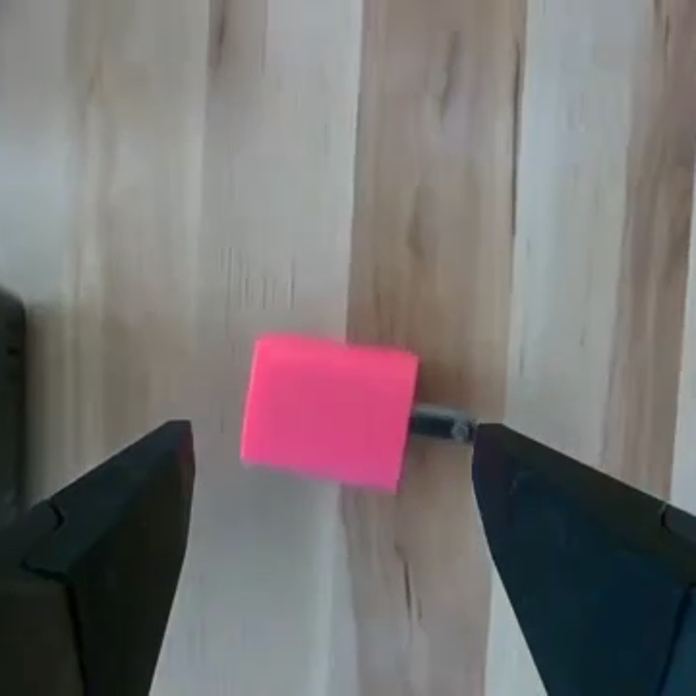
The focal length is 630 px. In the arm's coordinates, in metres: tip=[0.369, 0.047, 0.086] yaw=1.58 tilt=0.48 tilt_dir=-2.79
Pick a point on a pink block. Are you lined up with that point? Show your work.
Pink block: at (329, 405)
Spot straight below the gripper: (346, 450)
Offset right in the picture ~ -0.004 m
Offset up in the picture ~ 0.010 m
Picture right, in the arm's axes = (cos(yaw), sin(yaw)) = (cos(1.58), sin(1.58)) = (-0.009, 1.000)
Picture up, in the arm's axes = (-sin(yaw), cos(yaw)) = (-1.000, -0.009)
Move = offset right * picture right + offset up * picture up = -0.004 * (-0.009, 1.000) + 0.010 * (-1.000, -0.009) = (-0.010, -0.004) m
Goal = tip + move = (0.369, 0.047) + (-0.010, -0.004) = (0.359, 0.043) m
Length of the move = sqrt((-0.010)**2 + (-0.004)**2) = 0.011 m
Lined up (within 0.02 m)? 0.011 < 0.02, so yes
